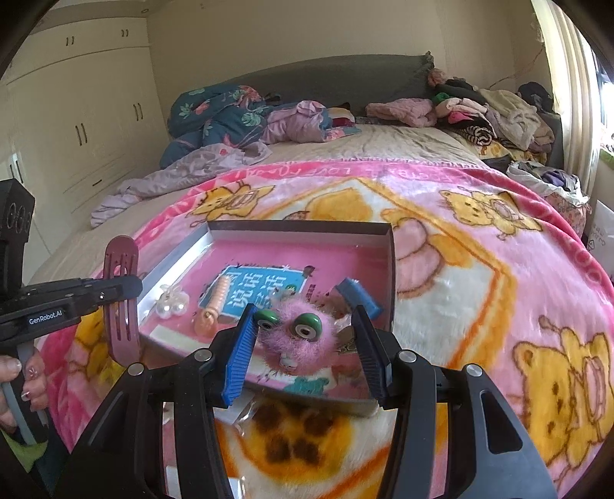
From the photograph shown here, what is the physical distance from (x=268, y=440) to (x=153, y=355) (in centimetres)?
16.5

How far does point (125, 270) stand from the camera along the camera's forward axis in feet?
0.501

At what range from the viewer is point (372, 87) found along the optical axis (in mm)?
1470

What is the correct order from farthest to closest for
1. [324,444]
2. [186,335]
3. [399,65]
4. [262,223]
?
[399,65] → [262,223] → [186,335] → [324,444]

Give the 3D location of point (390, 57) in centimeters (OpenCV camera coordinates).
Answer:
(68.6, -157.2, 132.0)

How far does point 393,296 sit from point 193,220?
0.454m

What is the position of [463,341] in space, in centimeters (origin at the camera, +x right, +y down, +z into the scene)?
(14.7, 8.3, 17.2)

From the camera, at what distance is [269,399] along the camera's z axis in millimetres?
166

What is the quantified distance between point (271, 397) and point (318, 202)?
14.21 inches

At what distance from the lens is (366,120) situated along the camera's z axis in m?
1.508

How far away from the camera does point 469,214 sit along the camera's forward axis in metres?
0.353

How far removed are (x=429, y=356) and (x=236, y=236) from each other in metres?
0.325

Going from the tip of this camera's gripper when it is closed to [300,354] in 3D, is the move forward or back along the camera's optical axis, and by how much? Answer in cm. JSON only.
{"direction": "back", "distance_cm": 2.9}

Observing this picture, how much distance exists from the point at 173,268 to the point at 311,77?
195.0 centimetres

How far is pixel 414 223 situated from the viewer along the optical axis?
0.348 meters

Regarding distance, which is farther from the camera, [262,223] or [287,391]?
[262,223]

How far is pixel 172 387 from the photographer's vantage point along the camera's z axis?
6.0cm

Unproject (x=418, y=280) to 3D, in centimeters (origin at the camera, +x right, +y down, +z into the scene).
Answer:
(13.3, 3.2, 25.1)

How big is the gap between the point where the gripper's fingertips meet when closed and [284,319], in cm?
2.5

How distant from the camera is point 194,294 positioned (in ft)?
0.944

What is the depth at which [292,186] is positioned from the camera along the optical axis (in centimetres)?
54.6

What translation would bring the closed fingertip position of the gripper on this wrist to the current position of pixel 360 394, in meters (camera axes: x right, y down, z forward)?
(0.043, 0.077, 0.031)

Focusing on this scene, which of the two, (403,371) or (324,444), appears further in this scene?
(324,444)

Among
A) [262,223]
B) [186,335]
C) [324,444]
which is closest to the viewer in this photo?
[324,444]

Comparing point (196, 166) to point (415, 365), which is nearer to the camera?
point (415, 365)

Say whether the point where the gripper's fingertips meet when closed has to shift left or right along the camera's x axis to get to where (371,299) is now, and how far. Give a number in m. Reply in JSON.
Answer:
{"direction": "right", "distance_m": 0.056}

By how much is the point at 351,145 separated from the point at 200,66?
219.6 cm
